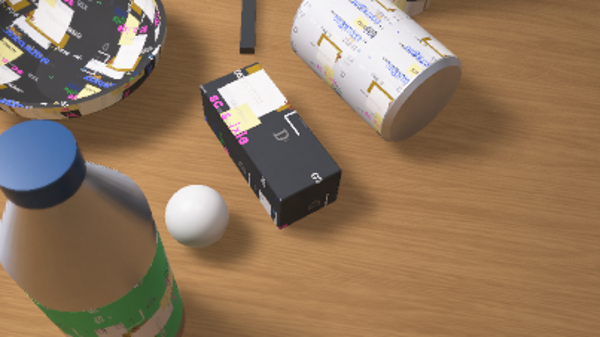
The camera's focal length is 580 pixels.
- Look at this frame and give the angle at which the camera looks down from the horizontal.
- 56 deg
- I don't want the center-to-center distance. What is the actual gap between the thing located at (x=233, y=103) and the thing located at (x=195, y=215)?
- 0.025 m
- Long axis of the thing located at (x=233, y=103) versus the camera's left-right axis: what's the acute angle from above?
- 58 deg
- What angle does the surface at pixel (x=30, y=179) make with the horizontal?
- 0 deg
